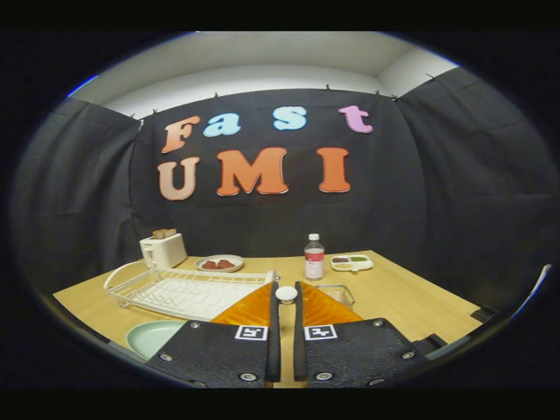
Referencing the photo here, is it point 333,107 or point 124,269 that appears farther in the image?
point 333,107

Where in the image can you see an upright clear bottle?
(314, 257)

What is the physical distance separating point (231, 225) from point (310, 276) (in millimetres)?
499

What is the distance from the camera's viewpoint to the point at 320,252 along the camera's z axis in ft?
1.765

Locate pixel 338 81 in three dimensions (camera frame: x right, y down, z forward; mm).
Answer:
(396, -1025, 984)

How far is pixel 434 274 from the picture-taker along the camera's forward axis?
0.701 m

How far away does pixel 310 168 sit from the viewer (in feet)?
2.860

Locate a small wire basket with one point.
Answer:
(339, 293)

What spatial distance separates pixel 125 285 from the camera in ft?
1.118

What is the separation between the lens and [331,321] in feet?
0.257

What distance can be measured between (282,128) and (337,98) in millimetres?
397

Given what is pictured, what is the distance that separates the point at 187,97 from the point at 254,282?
1.484 metres

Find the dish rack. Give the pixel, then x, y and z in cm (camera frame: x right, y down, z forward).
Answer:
(182,289), at (-29.9, 27.4, 48.4)

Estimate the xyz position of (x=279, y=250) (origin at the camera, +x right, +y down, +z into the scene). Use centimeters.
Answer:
(-0.4, 21.7, 87.3)

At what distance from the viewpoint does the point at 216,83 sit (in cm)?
107.5

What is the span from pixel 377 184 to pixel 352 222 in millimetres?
254

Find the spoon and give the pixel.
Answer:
(286,294)

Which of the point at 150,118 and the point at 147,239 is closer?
the point at 147,239

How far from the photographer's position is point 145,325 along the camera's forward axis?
0.239 meters

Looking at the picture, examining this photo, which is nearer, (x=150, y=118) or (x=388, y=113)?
(x=388, y=113)

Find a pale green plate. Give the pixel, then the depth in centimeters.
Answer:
(153, 337), 21.7 centimeters

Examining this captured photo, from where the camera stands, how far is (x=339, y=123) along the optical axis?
34.29 inches

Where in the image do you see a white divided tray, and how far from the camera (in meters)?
(351, 262), 0.652 meters
